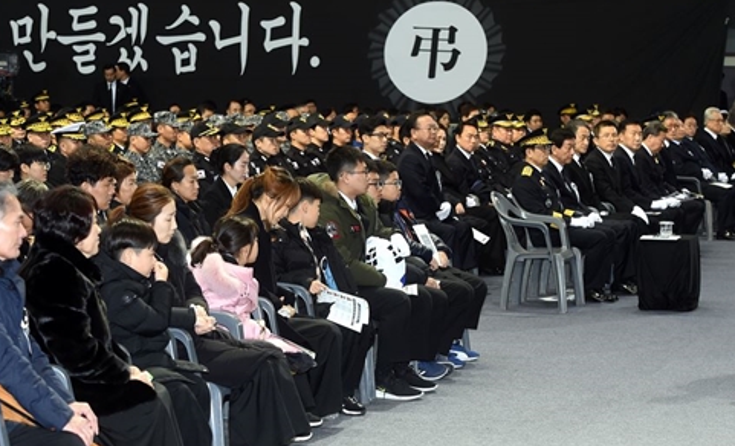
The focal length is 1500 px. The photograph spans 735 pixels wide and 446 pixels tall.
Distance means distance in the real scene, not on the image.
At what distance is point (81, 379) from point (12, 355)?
45 centimetres

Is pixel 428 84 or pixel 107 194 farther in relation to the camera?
pixel 428 84

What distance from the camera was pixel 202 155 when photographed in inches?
411

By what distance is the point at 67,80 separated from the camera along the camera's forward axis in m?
19.2

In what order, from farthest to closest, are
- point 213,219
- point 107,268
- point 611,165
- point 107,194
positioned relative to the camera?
point 611,165 → point 213,219 → point 107,194 → point 107,268

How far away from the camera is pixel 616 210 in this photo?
1192 centimetres

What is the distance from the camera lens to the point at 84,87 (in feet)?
62.9

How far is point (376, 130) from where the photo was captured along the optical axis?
1163cm

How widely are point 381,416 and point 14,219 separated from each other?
277 cm

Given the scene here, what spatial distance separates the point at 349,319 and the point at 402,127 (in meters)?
5.71

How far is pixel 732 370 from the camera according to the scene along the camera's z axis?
813 cm

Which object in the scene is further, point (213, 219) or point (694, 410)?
point (213, 219)

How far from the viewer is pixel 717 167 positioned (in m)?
15.8

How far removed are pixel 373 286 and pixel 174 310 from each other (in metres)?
1.90

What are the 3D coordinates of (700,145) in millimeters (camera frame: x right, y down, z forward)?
(3480, -806, 15696)

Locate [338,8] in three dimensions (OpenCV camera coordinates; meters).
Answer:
(-0.36, -2.64, 18.54)

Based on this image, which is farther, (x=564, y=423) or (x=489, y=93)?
(x=489, y=93)

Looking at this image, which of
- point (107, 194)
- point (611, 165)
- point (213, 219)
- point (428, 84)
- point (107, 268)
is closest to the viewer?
point (107, 268)

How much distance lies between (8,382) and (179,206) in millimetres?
3092

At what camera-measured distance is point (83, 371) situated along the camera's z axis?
16.4 feet

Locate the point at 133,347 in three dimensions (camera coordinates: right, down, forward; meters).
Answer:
(-0.87, 0.46, 5.57)

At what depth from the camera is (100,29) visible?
749 inches

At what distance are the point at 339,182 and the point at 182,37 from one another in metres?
11.4
